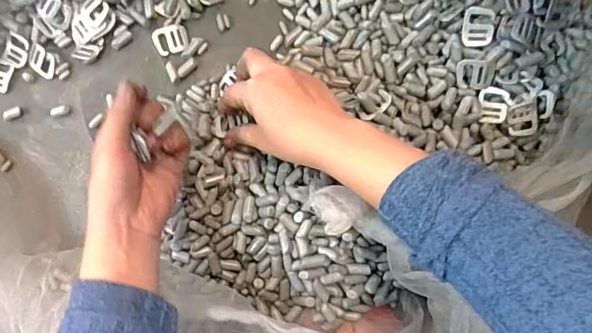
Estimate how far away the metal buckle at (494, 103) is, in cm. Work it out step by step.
Edges: (495, 87), (495, 124)
Real size ~ 3.5 cm
Apparent size = 124 - 87 = 37 px
Focal length ~ 440 px
Depth = focal length * real size / apparent size = 440 * 3.5 / 37 = 41.6 cm
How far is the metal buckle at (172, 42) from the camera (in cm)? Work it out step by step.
Edges: (153, 44), (187, 35)
Real size ~ 3.5 cm
Apparent size = sqrt((187 - 153)**2 + (44 - 35)**2) = 35 px
Depth = focal length * real size / apparent size = 440 * 3.5 / 35 = 44.0 cm
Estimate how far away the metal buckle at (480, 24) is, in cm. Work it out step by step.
Edges: (477, 6), (477, 47)
Real size ~ 3.8 cm
Apparent size = 47 - 6 = 41 px
Depth = focal length * real size / apparent size = 440 * 3.8 / 41 = 40.8 cm
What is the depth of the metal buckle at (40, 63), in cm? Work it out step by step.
Edges: (29, 52), (55, 71)
Real size ~ 3.2 cm
Apparent size = sqrt((55 - 29)**2 + (71 - 52)**2) = 32 px
Depth = focal length * real size / apparent size = 440 * 3.2 / 32 = 44.0 cm
